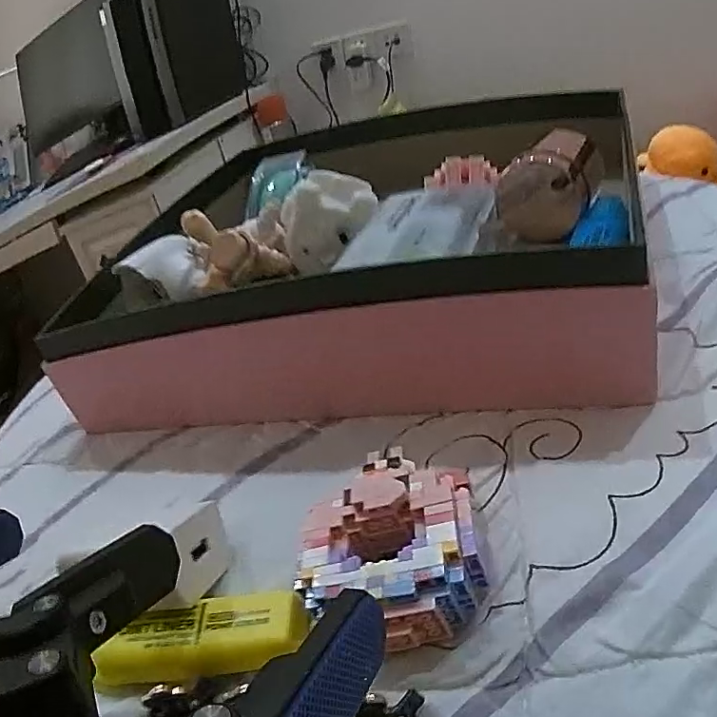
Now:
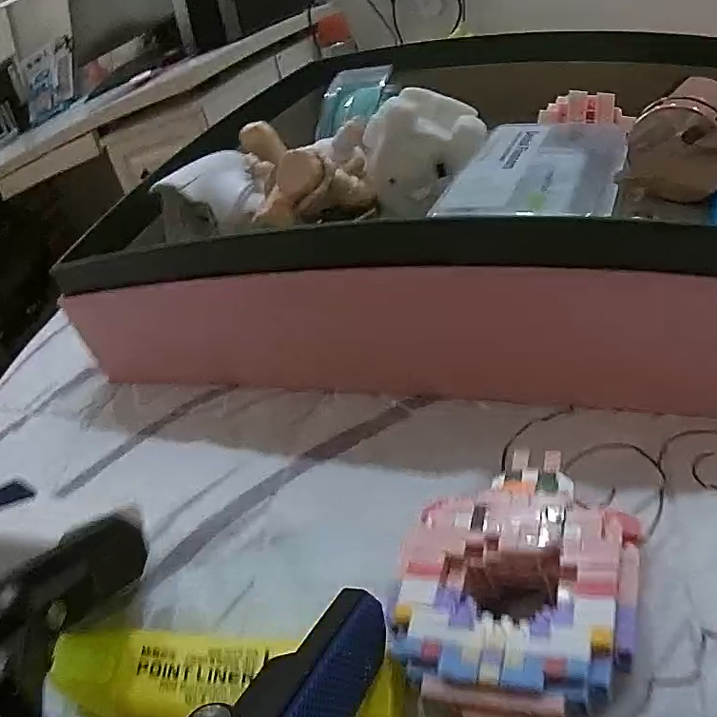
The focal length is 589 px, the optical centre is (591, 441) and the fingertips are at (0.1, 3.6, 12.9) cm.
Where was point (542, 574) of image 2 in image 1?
[395, 524]
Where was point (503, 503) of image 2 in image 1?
[365, 481]
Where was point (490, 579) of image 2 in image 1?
[366, 539]
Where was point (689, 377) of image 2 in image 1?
[524, 375]
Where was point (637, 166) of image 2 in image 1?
[509, 216]
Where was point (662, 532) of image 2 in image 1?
[503, 494]
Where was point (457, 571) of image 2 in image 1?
[342, 537]
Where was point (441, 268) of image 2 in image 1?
[338, 310]
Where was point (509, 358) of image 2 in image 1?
[386, 378]
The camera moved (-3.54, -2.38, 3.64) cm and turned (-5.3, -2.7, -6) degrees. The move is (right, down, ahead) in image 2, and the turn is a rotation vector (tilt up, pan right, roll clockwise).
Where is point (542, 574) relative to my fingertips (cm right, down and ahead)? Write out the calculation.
Same point in image 1: (395, 524)
Lens distortion: small
With the camera's turn undone = (395, 524) rotated by (5.3, 2.7, 6) degrees = (422, 449)
Disparity in y = 449 - 574 = -125 px
Pixels from centre = 449 - 441 = 8 px
Depth = (focal length * move down - pixels from centre * move ahead) / disparity = (589 * (-2.38) - 8 * 3.64) / (-125) = (-1401.82 - 29.12) / (-125) = -1430.94 / (-125) = 11.4 cm
Right of the camera = (x - centre x) * depth / focal length = (542 - 591) * 11.4 / 589 = -0.9 cm
Down from the camera = (y - centre y) * depth / focal length = (574 - 441) * 11.4 / 589 = 2.6 cm
From the fingertips = (right, down, depth) - fingertips = (-0.9, 2.6, 11.4) - (0.1, 3.6, 12.9) = (-1.0, -1.0, -1.5) cm
If I closed now, would that point be between the fingertips? maybe
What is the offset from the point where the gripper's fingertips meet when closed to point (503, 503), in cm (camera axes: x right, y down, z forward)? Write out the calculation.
Same point in image 1: (365, 481)
Lens distortion: small
With the camera's turn undone = (365, 481) rotated by (5.3, 2.7, 6) degrees = (396, 404)
Disparity in x = 396 - 503 = -107 px
Pixels from centre = 396 - 591 = -195 px
Depth = (focal length * move right - pixels from centre * move ahead) / disparity = (589 * (-3.54) - (-195) * 3.64) / (-107) = (-2085.06 - (-709.8)) / (-107) = -1375.26 / (-107) = 12.9 cm
Right of the camera = (x - centre x) * depth / focal length = (503 - 591) * 12.9 / 589 = -1.9 cm
Down from the camera = (y - centre y) * depth / focal length = (503 - 441) * 12.9 / 589 = 1.4 cm
From the fingertips = (right, down, depth) - fingertips = (-1.9, 1.4, 12.9) - (0.1, 3.6, 12.9) = (-2.0, -2.2, 0.0) cm
If I closed now, would that point be between the fingertips? no
